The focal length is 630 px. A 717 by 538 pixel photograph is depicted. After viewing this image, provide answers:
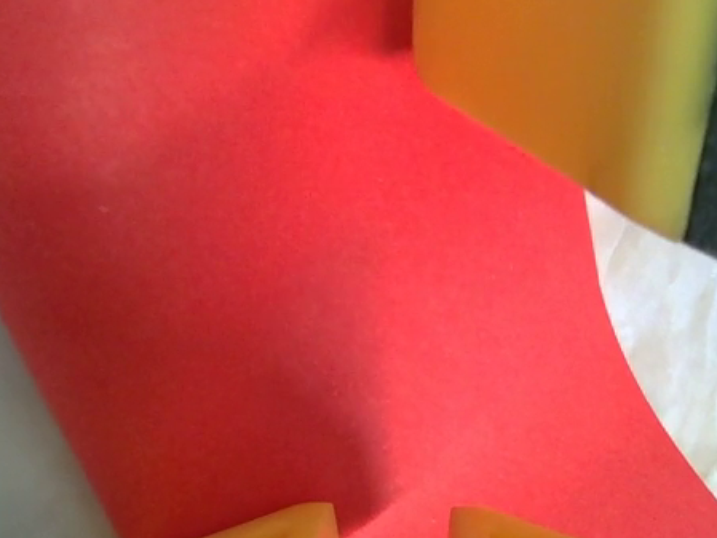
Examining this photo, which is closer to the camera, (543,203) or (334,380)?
(334,380)

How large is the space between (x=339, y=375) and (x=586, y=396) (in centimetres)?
6.5

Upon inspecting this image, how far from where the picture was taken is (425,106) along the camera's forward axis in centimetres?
9.4

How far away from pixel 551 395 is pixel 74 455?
3.50 inches

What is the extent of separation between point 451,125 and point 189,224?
0.044m

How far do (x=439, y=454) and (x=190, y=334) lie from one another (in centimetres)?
5.1

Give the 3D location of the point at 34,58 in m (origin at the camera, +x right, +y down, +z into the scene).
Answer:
(-0.032, -0.021, 0.064)

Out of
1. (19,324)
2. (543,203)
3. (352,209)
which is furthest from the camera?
(543,203)

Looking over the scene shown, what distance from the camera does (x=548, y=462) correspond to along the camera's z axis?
0.126 meters

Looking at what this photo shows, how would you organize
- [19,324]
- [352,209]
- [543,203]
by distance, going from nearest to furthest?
[19,324]
[352,209]
[543,203]

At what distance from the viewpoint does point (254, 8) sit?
0.076 metres

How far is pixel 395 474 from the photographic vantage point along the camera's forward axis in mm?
101

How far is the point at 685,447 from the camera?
16.3cm

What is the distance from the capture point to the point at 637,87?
0.046m

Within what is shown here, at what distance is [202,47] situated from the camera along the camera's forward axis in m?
0.073

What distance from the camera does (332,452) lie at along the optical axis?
0.093 meters

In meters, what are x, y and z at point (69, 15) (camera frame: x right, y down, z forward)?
(-0.029, -0.025, 0.065)

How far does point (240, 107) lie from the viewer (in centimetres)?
7.8

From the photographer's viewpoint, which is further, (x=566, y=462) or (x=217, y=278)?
(x=566, y=462)

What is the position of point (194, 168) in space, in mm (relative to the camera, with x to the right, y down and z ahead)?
(-19, -12, 75)

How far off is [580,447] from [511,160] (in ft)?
0.217

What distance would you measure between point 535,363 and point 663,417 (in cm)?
5.7

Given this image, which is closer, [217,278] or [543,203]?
[217,278]
